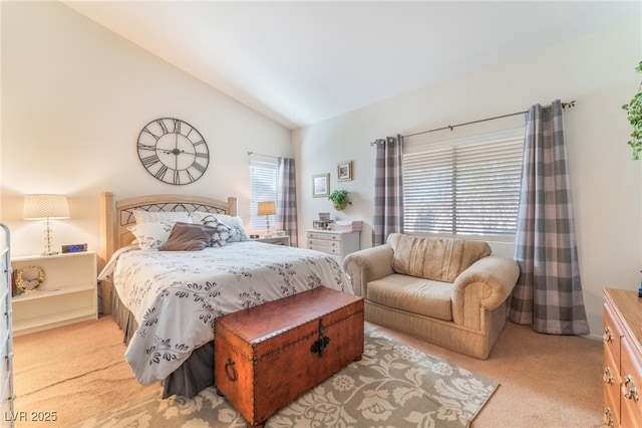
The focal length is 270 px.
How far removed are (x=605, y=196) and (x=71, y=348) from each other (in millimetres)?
4684

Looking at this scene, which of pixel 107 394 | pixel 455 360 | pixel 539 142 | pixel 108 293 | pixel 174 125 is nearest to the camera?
pixel 107 394

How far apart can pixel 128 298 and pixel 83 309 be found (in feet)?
4.57

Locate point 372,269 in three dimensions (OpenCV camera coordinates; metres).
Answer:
(0.53, 0.57, 2.77)

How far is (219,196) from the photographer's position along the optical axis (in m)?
4.15

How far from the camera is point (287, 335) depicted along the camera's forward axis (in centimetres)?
152

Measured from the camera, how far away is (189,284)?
1.64m

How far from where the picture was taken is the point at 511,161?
9.00ft

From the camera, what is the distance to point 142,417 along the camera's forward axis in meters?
1.50

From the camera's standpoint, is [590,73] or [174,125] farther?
[174,125]

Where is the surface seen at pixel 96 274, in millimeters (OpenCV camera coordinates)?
(-2393, 648, 2895)

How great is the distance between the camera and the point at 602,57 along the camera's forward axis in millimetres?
2279

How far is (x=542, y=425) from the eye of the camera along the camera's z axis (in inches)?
56.8

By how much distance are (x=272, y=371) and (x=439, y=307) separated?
4.74 ft

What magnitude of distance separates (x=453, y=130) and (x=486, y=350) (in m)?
2.26

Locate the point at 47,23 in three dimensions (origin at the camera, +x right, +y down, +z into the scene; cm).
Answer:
(-283, -197, 281)

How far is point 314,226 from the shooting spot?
4.44m

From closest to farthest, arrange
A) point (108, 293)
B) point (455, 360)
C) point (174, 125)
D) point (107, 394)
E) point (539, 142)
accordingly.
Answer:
1. point (107, 394)
2. point (455, 360)
3. point (539, 142)
4. point (108, 293)
5. point (174, 125)

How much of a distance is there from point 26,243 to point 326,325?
124 inches

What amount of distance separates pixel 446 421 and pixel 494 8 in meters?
2.89

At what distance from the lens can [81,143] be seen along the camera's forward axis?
9.87ft

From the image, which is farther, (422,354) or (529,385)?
(422,354)

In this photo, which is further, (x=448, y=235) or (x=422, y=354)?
(x=448, y=235)
